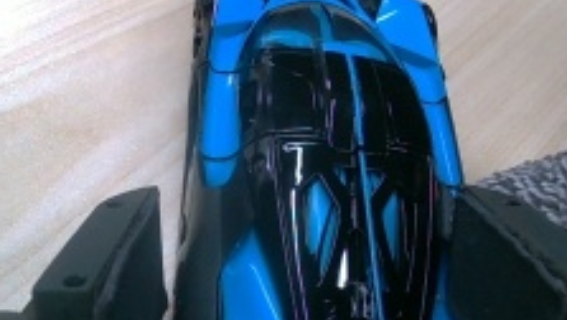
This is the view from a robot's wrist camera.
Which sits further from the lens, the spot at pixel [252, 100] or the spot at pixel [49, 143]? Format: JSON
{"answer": "spot at pixel [49, 143]"}
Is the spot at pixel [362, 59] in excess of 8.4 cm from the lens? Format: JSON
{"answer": true}
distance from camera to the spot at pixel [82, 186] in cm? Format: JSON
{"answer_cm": 13.2}
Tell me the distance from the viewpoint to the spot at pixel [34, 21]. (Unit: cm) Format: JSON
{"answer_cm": 16.0}
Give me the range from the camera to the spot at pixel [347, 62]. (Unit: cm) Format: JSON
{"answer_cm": 12.9}
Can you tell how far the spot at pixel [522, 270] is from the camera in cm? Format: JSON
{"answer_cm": 7.4}
